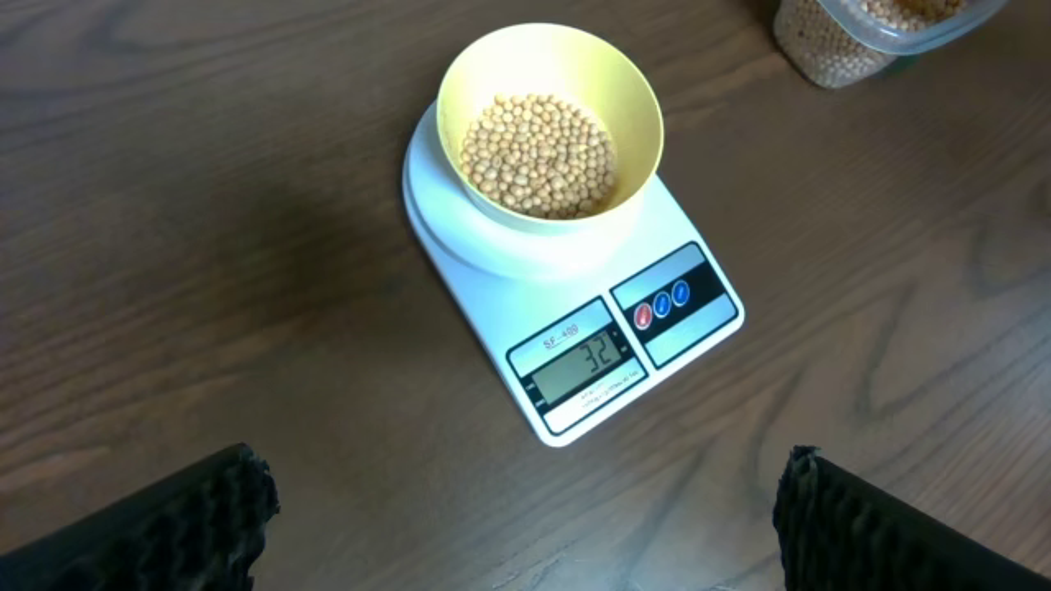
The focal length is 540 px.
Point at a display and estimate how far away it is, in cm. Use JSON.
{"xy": [593, 355], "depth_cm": 30.8}
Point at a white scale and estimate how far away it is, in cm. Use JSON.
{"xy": [596, 311], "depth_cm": 31.3}
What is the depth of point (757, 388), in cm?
33.5
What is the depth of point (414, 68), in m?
0.372
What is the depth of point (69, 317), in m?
0.296
